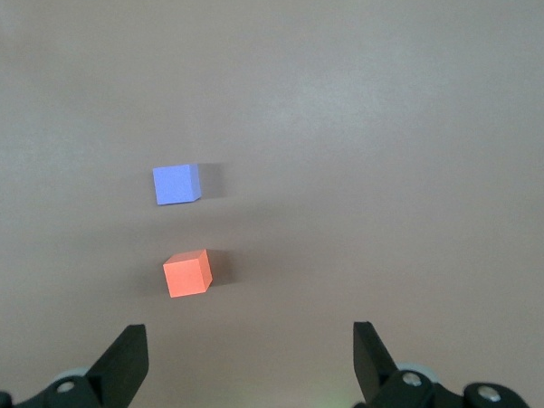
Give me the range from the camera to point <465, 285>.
64.4 cm
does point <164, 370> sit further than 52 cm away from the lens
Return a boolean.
True
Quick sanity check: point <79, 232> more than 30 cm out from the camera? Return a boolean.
True
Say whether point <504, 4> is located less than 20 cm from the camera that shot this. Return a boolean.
False
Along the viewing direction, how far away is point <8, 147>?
63.1 cm
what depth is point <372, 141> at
61.0 cm
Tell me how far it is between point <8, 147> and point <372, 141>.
65.4 cm
